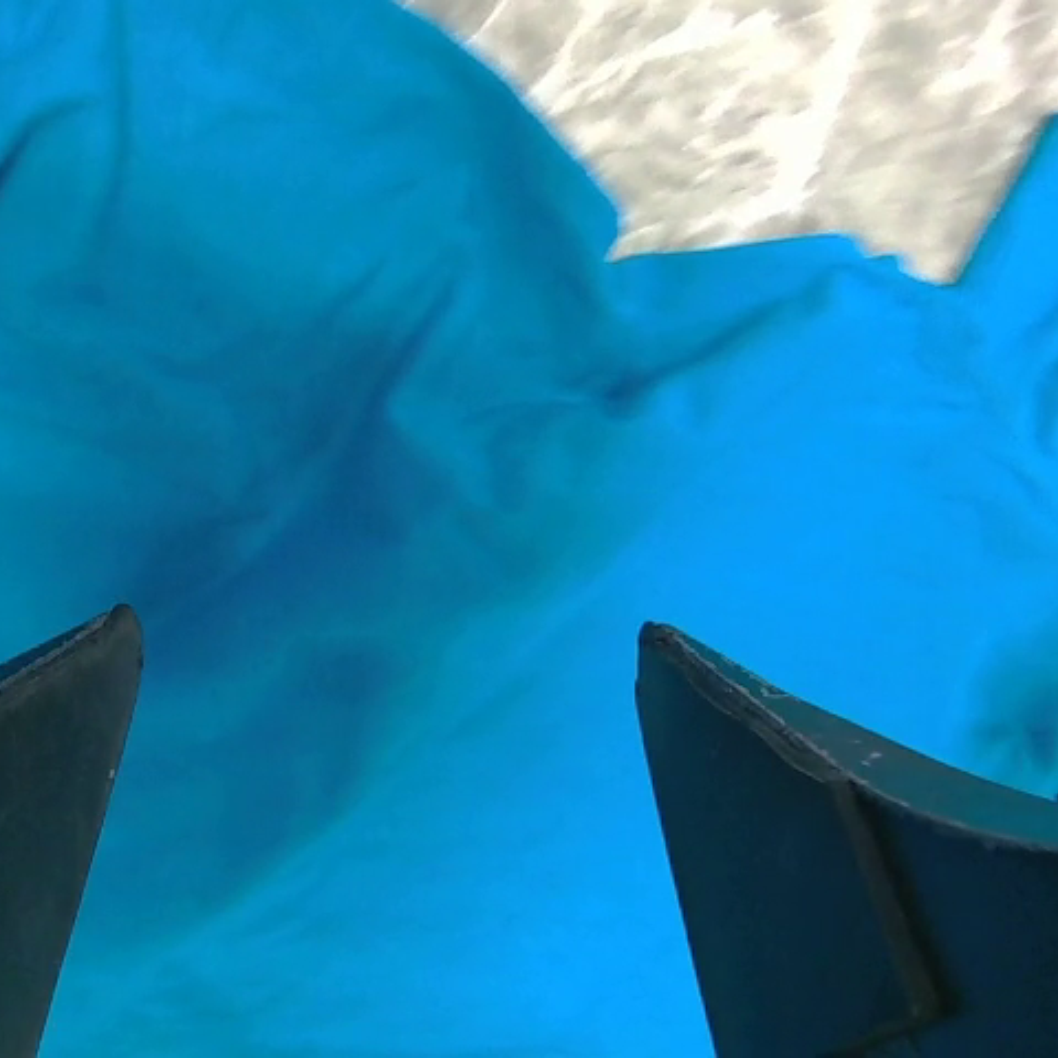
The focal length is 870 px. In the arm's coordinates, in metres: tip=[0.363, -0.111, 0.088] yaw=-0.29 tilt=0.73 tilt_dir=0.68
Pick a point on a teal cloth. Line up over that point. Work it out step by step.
Teal cloth: pixel (214, 314)
Going straight down, the gripper lands at: (260, 523)
Gap right in the image ≈ -0.009 m
Gap up in the image ≈ 0.051 m
Image right, in the arm's axes = (cos(yaw), sin(yaw)) = (cos(-0.29), sin(-0.29)) = (0.958, -0.286)
Image up, in the arm's axes = (-sin(yaw), cos(yaw)) = (0.286, 0.958)
Move = gap right × image right + gap up × image up = -0.009 × (0.958, -0.286) + 0.051 × (0.286, 0.958) = (0.006, 0.051) m
New position = tip + move = (0.363, -0.111) + (0.006, 0.051) = (0.369, -0.060) m
Length of the move = √(0.006² + 0.051²) = 0.051 m
Lined up before the move (within 0.02 m)? 0.051 ≥ 0.02, so no
